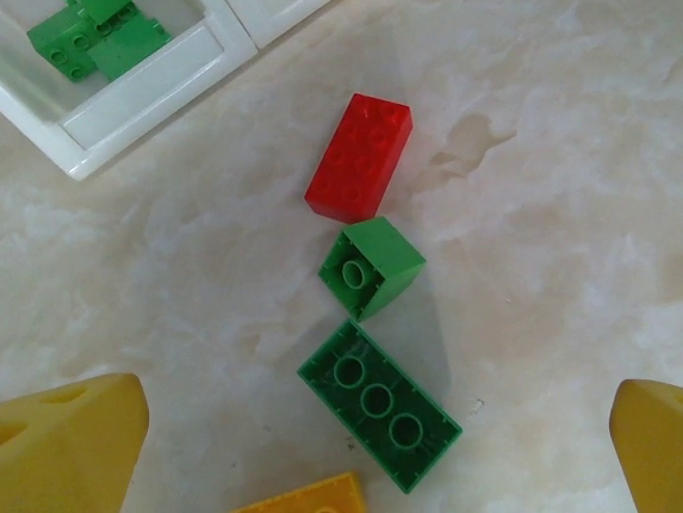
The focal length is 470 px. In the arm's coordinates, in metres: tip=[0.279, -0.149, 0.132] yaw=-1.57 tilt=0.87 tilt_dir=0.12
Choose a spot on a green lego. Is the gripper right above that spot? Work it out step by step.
Green lego: at (387, 412)
Spot straight below the gripper: (412, 417)
Gap right in the picture ≈ -0.009 m
Gap up in the picture ≈ 0.001 m
Picture right, in the arm's axes = (cos(yaw), sin(yaw)) = (cos(-1.57), sin(-1.57)) = (0.001, -1.000)
Picture up, in the arm's axes = (-sin(yaw), cos(yaw)) = (1.000, 0.001)
Move = gap right · picture right + gap up · picture up = -0.009 · (0.001, -1.000) + 0.001 · (1.000, 0.001) = (0.001, 0.009) m
Target = tip + move = (0.279, -0.149) + (0.001, 0.009) = (0.280, -0.140) m
Distance to move = √(0.001² + 0.009²) = 0.009 m
Lined up (within 0.02 m)? 0.009 < 0.02, so yes
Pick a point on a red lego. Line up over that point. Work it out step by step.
Red lego: at (348, 185)
Spot straight below the gripper: (412, 417)
Gap right in the picture ≈ -0.027 m
Gap up in the picture ≈ 0.103 m
Picture right, in the arm's axes = (cos(yaw), sin(yaw)) = (cos(-1.57), sin(-1.57)) = (0.001, -1.000)
Picture up, in the arm's axes = (-sin(yaw), cos(yaw)) = (1.000, 0.001)
Move = gap right · picture right + gap up · picture up = -0.027 · (0.001, -1.000) + 0.103 · (1.000, 0.001) = (0.103, 0.027) m
Target = tip + move = (0.279, -0.149) + (0.103, 0.027) = (0.382, -0.122) m
Distance to move = √(0.103² + 0.027²) = 0.106 m
Lined up before the move (within 0.02 m)? 0.106 ≥ 0.02, so no
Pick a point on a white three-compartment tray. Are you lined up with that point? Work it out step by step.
White three-compartment tray: at (218, 18)
Spot straight below the gripper: (412, 417)
Gap right in the picture ≈ -0.093 m
Gap up in the picture ≈ 0.191 m
Picture right, in the arm's axes = (cos(yaw), sin(yaw)) = (cos(-1.57), sin(-1.57)) = (0.001, -1.000)
Picture up, in the arm's axes = (-sin(yaw), cos(yaw)) = (1.000, 0.001)
Move = gap right · picture right + gap up · picture up = -0.093 · (0.001, -1.000) + 0.191 · (1.000, 0.001) = (0.191, 0.093) m
Target = tip + move = (0.279, -0.149) + (0.191, 0.093) = (0.470, -0.056) m
Distance to move = √(0.191² + 0.093²) = 0.212 m
Lined up (within 0.02 m)? 0.212 ≥ 0.02, so no
